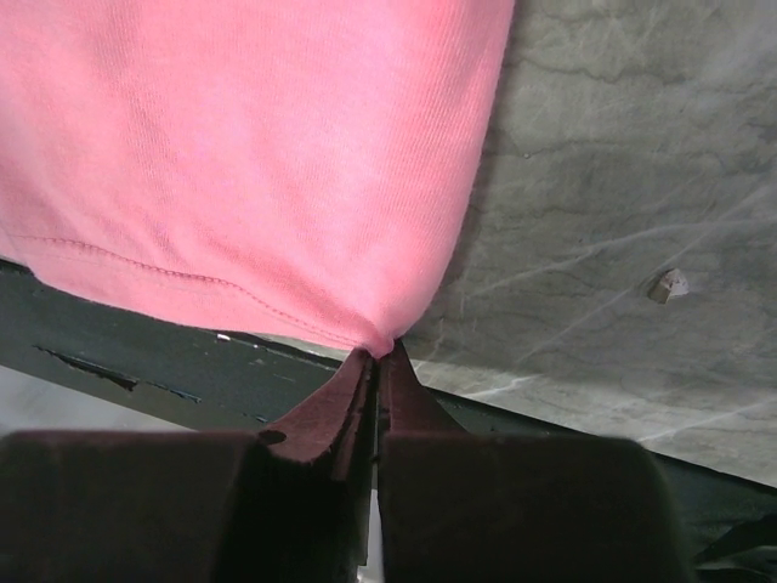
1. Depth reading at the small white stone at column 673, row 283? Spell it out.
ten centimetres
